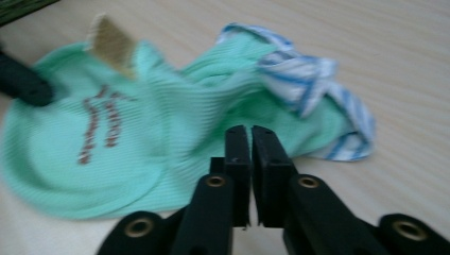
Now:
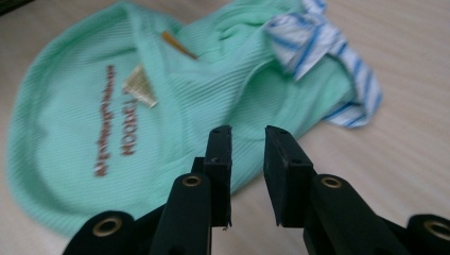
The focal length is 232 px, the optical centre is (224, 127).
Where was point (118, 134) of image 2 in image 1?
[104, 127]
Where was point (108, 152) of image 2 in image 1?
[94, 143]
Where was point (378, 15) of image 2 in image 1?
[344, 23]
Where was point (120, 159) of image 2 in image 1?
[103, 150]
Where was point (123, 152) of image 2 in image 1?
[107, 144]
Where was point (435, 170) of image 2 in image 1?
[391, 156]
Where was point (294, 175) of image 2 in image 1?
on the gripper
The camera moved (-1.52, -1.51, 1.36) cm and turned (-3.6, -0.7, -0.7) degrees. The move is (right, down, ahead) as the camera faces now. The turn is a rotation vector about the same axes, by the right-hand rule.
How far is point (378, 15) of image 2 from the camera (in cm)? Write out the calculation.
Same point in image 1: (344, 23)
Lens distortion: small
With the camera's turn undone = (344, 23) rotated by (3.6, 0.7, 0.7) degrees = (353, 6)
Shift in x = 353 - 378 = -25 px
Pixels from centre = 353 - 224 = 129 px
Depth = (focal length * move right - pixels from centre * move ahead) / shift = (232 * (-1.52) - 129 * 1.36) / (-25) = (-352.64 - 175.44) / (-25) = -528.08 / (-25) = 21.1 cm
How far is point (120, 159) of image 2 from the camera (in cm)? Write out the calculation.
Same point in image 1: (103, 150)
Lens distortion: small
With the camera's turn undone = (103, 150) rotated by (3.6, 0.7, 0.7) degrees = (107, 134)
Shift in y = 134 - 159 = -25 px
Pixels from centre = 134 - 127 = 7 px
Depth = (focal length * move down - pixels from centre * move ahead) / shift = (232 * (-1.51) - 7 * 1.36) / (-25) = (-350.32 - 9.52) / (-25) = -359.84 / (-25) = 14.4 cm
